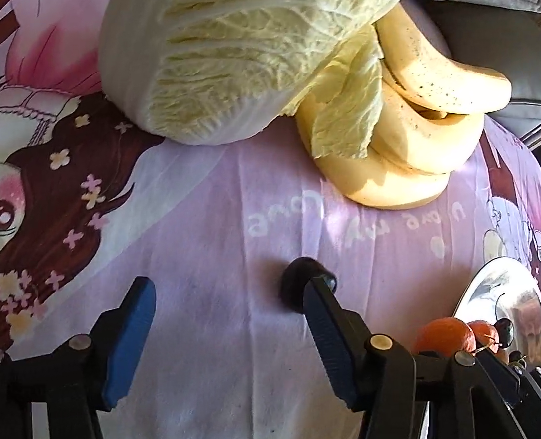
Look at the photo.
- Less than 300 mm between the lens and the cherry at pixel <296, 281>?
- Yes
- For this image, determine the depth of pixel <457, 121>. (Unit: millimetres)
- 191 mm
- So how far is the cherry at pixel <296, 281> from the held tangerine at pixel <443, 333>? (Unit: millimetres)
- 83 mm
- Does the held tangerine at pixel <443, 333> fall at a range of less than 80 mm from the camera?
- No
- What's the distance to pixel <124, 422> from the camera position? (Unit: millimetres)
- 114 mm
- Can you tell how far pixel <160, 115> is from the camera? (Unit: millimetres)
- 135 mm
